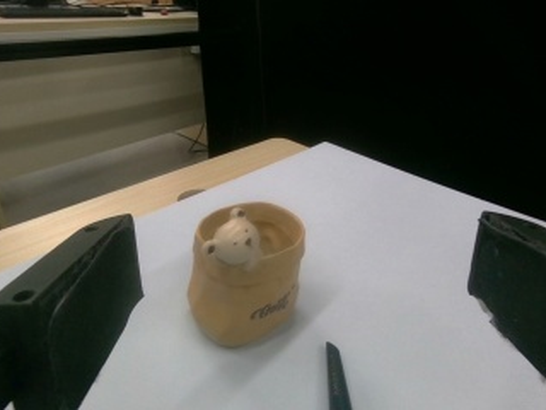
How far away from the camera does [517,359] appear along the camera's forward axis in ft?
0.880

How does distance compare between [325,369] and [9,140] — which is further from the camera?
[9,140]

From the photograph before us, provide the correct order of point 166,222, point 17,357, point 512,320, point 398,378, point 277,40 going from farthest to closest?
point 277,40, point 166,222, point 398,378, point 512,320, point 17,357

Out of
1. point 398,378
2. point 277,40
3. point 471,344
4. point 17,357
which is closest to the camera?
point 17,357

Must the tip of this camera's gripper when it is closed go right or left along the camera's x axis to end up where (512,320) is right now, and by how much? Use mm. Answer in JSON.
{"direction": "right", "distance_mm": 42}

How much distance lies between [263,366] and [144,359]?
81mm

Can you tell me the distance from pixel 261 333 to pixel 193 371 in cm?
5.1

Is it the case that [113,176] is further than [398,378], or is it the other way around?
[113,176]

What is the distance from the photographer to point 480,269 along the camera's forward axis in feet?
0.285

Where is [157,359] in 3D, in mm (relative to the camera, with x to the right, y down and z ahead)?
(-78, 105, 248)

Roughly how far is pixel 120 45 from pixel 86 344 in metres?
1.125

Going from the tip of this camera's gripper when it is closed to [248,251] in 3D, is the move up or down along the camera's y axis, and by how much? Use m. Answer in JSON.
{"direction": "down", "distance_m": 0.020}

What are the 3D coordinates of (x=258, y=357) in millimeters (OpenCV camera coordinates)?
(-10, 105, 254)

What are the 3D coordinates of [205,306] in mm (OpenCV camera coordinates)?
(-46, 69, 249)

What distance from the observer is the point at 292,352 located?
0.260 m

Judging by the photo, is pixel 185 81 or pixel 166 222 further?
pixel 185 81

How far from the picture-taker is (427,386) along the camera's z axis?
0.244 metres

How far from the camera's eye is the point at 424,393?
0.240 meters

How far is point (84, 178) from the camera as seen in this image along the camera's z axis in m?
1.613

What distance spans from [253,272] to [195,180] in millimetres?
305

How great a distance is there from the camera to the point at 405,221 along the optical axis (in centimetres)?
41.8

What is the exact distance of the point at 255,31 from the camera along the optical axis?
128.9 cm

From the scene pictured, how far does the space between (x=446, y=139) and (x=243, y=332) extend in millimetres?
790

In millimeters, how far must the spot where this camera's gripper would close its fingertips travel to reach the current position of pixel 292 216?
160

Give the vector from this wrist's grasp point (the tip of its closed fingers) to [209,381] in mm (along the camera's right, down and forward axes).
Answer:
(-50, 108, 124)

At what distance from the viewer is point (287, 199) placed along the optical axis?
1.455 ft

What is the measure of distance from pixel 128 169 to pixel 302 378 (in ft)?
5.453
